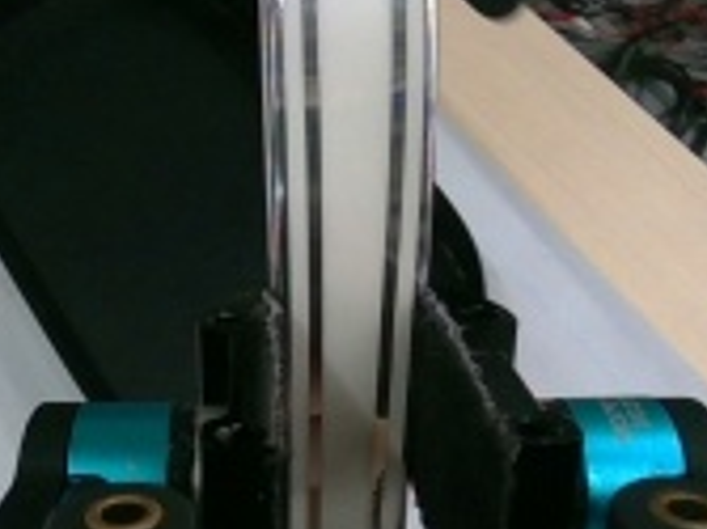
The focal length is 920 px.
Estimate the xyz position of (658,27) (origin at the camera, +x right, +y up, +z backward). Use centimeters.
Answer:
(39.3, 30.7, -127.8)

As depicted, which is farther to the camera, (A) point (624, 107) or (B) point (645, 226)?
(A) point (624, 107)

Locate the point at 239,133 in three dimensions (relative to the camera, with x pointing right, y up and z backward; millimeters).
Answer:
(-51, 57, -404)

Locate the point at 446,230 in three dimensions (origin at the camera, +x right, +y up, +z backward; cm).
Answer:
(3.5, 1.3, -36.5)

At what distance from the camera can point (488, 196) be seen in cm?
39.3

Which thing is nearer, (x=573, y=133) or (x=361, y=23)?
(x=361, y=23)

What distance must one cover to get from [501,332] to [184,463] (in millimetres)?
36

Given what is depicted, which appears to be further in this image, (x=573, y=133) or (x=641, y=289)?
(x=573, y=133)

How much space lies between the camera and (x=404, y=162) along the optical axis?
0.094m

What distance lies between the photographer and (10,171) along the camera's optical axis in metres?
0.398

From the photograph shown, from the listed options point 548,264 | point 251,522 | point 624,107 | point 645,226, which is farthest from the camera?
point 624,107

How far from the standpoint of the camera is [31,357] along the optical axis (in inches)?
13.83

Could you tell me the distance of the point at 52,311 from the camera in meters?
0.359

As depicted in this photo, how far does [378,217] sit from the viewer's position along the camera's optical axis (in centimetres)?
9.5

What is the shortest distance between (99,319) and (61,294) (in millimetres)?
21

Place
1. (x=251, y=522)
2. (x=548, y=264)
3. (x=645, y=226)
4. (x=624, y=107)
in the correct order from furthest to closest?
1. (x=624, y=107)
2. (x=645, y=226)
3. (x=548, y=264)
4. (x=251, y=522)

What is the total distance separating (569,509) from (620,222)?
345 millimetres

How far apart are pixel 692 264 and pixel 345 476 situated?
1.072 ft

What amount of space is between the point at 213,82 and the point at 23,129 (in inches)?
3.51

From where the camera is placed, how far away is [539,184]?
0.419 meters

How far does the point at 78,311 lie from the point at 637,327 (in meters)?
0.216

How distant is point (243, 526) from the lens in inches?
3.07

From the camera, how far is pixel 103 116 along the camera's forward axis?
0.413 metres
